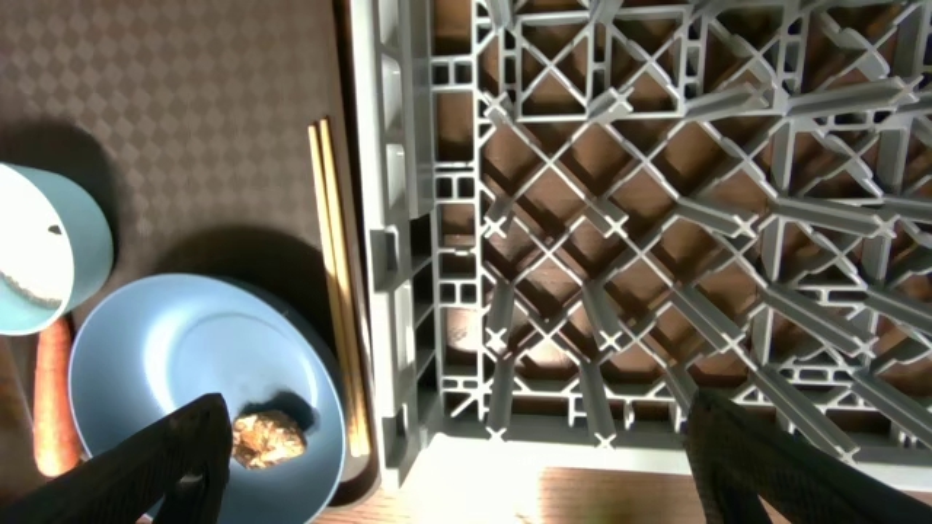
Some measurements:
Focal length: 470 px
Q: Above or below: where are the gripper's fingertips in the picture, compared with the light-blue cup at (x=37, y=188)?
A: Below.
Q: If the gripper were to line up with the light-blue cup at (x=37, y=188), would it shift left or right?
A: Left.
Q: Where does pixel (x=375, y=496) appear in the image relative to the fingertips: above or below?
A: Below.
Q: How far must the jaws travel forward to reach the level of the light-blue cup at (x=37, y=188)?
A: 21.5 centimetres.
